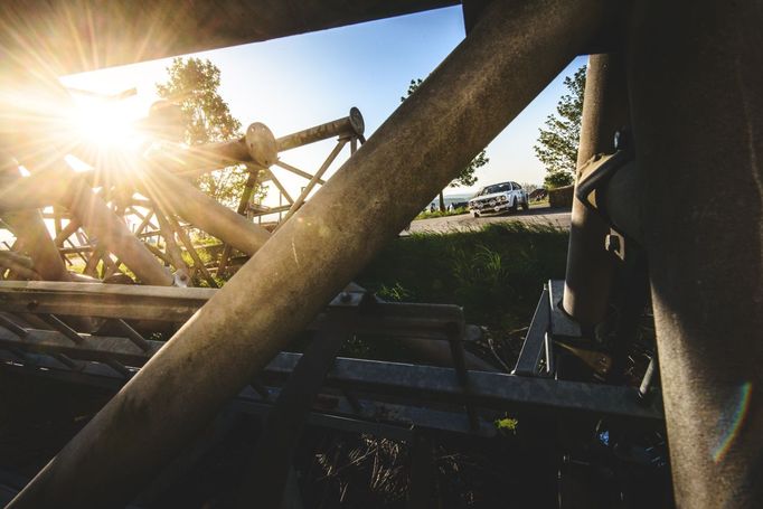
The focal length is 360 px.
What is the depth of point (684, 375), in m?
1.020
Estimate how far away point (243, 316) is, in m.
1.115
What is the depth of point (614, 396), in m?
1.566
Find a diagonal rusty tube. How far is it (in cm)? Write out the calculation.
Pixel: (113, 233)
Edges: (67, 188), (168, 285)
Size in pixels = √((168 − 67)² + (285 − 188)²) = 140 px
Physical size ≈ 100.0 cm
Depth = focal length × physical size / size in pixels = 360 × 100.0 / 140 = 257.1 cm
